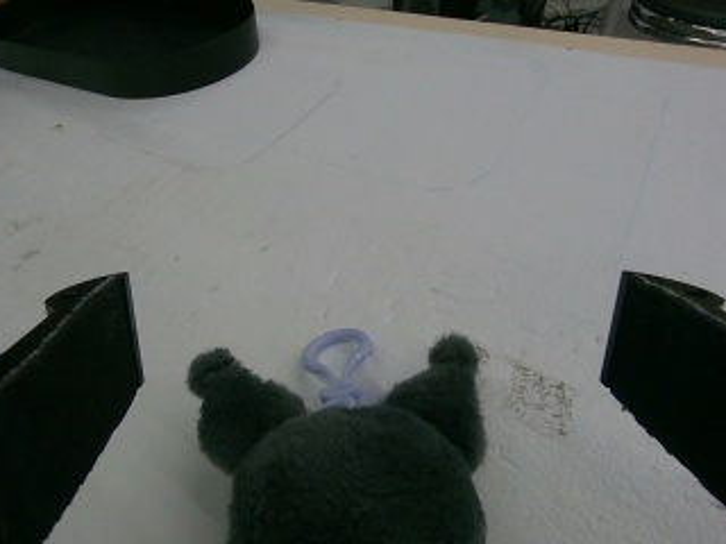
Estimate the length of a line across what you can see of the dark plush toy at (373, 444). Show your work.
True size ≈ 7.9 cm
Edges: (210, 455), (483, 437)
Apparent size = √((483 − 210)² + (455 − 437)²) = 274 px
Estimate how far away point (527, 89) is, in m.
0.326
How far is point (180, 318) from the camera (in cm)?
21.8
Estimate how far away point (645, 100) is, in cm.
30.2
